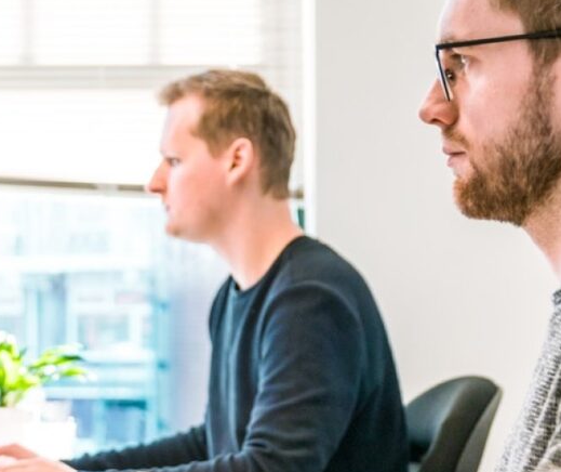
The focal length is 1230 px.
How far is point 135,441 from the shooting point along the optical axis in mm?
3455

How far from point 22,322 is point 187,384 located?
1.67 ft

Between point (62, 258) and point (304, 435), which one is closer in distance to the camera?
point (304, 435)

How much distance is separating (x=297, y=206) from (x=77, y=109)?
0.67 meters

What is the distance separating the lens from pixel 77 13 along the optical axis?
11.3 ft

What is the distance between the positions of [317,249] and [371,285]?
2.95ft

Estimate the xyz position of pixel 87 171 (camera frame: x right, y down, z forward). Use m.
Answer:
(-0.54, -0.18, 3.41)

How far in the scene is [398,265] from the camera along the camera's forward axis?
3339 mm

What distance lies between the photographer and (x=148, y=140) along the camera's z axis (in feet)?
11.2

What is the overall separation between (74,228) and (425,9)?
1148 mm

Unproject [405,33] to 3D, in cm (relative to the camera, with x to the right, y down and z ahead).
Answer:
(34, -55, 340)

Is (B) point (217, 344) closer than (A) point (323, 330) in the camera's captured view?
No

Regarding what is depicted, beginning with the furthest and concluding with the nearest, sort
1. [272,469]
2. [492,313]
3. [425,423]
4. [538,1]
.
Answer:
[492,313] → [425,423] → [272,469] → [538,1]

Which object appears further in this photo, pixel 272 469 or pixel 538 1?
pixel 272 469

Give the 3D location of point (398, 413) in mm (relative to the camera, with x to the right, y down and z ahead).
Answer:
(225, 339, 2375)

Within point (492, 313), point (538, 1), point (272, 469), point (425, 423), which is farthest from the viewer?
point (492, 313)

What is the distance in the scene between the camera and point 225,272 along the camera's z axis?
350 centimetres

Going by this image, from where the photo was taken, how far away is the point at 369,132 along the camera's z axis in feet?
11.1

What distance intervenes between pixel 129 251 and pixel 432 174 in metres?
0.88

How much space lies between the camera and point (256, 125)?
2640 mm

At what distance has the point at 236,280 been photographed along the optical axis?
8.56 feet

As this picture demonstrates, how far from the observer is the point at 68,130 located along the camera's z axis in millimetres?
3411

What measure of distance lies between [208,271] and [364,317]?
119 centimetres
